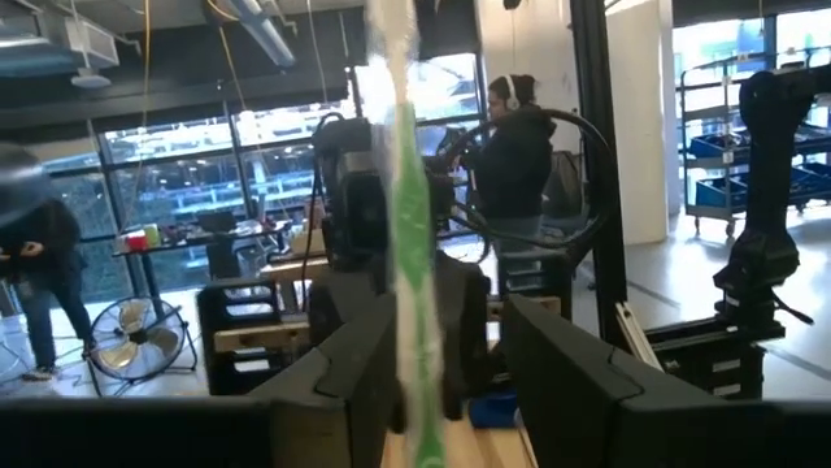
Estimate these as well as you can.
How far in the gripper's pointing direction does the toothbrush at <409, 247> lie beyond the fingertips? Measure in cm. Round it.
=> 2 cm.
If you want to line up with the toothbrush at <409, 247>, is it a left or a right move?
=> Left.
